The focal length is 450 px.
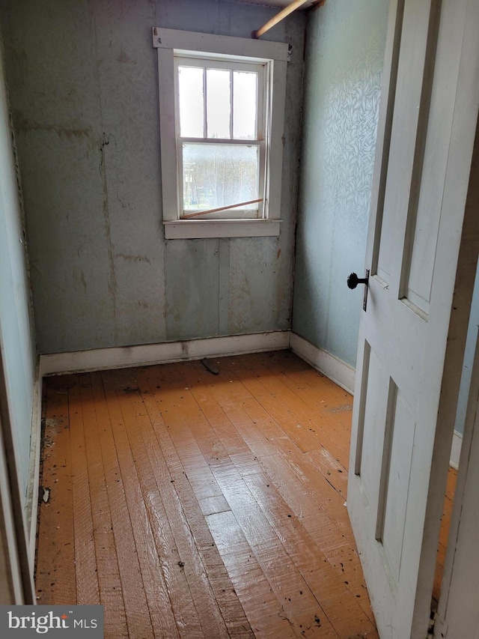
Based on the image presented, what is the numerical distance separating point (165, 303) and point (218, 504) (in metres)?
1.74

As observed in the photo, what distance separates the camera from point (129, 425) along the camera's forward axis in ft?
8.32

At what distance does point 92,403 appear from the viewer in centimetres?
278

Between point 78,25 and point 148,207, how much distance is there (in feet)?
3.70

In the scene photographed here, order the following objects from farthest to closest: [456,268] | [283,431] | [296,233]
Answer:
[296,233] > [283,431] > [456,268]

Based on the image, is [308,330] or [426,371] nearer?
[426,371]

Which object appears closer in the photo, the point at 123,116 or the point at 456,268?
the point at 456,268

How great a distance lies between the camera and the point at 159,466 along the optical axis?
2.16m

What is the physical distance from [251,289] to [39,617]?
2.68 m

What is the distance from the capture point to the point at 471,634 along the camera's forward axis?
0.97 metres

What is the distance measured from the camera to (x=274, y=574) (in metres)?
1.56

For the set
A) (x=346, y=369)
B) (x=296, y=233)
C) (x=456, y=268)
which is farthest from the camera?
(x=296, y=233)

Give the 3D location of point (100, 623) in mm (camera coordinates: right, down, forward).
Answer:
(-392, 859, 1263)

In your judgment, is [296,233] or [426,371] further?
[296,233]

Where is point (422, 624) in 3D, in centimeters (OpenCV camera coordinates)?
(44, 73, 107)

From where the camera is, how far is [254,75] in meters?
3.18

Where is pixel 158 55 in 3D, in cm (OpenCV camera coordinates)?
(-52, -169, 287)

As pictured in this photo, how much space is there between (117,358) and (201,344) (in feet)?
2.11

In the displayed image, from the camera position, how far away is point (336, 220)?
9.82ft

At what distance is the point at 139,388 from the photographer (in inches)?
118

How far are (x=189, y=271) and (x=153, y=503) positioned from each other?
5.96ft

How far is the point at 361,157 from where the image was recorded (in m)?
2.67

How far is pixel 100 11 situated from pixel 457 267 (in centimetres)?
286
